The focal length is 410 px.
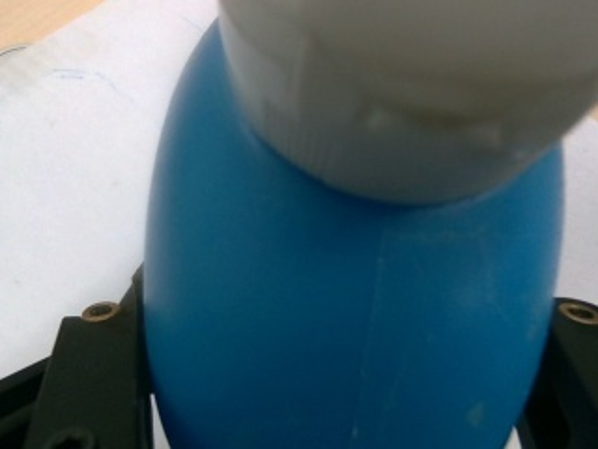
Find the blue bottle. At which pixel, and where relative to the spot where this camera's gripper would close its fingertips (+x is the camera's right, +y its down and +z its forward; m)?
(354, 309), offset (0.006, 0.005, -0.054)

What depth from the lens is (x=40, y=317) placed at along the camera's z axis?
0.192 metres

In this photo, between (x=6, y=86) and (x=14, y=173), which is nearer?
(x=14, y=173)

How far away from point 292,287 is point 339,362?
0.041 feet

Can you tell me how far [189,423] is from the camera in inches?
2.54

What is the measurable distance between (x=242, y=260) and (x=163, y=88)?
225 millimetres

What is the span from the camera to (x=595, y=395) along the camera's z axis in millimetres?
61

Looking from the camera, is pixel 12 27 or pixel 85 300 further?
pixel 12 27

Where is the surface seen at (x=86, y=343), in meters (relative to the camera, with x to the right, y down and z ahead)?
(-0.037, 0.021, 0.069)

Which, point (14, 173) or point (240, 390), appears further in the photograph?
point (14, 173)

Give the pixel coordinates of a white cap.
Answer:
[427, 85]

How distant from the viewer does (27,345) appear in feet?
0.610

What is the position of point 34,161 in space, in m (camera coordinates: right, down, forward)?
(-0.154, -0.036, 0.225)

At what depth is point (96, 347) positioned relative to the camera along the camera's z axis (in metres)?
0.068

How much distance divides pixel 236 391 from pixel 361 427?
0.062 ft

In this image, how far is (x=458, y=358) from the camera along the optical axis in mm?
61

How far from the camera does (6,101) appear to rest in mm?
240

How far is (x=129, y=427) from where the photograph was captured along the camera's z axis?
5.3 cm

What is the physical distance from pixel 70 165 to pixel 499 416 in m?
0.239
